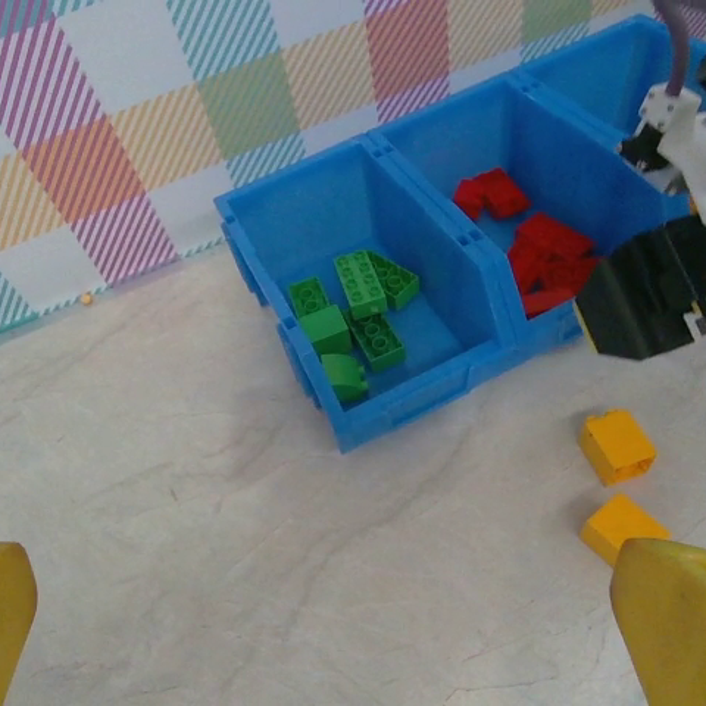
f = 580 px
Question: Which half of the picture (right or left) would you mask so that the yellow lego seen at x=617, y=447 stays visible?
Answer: left

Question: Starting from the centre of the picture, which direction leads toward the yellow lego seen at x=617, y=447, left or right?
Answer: right

